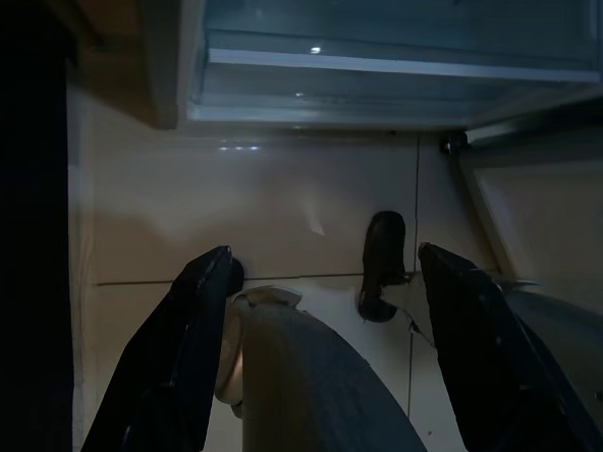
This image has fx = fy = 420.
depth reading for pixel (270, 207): 0.700 m.
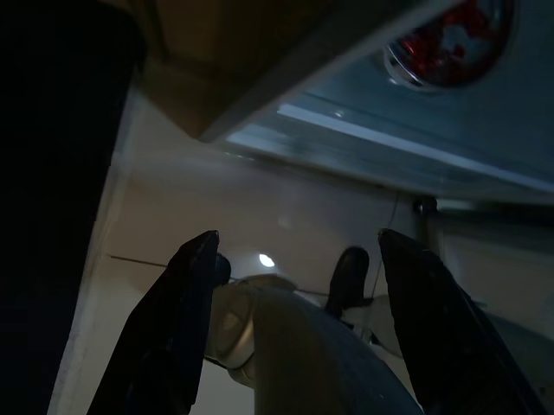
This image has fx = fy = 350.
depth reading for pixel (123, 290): 0.647 m.
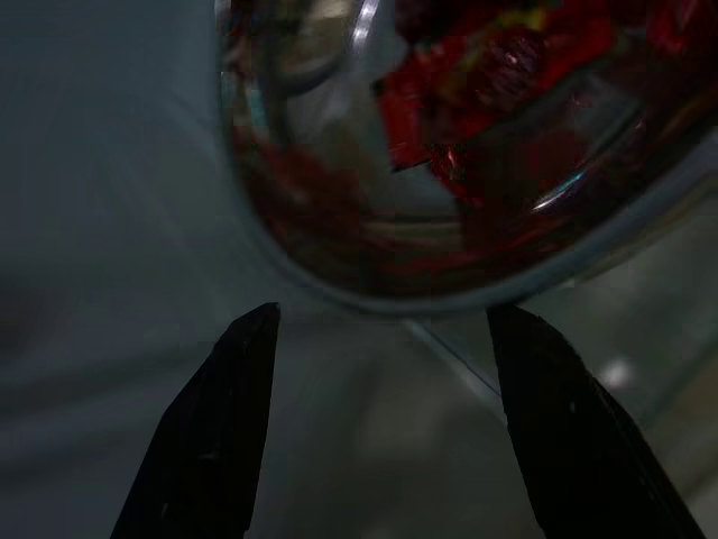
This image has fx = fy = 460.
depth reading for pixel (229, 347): 0.088 m.
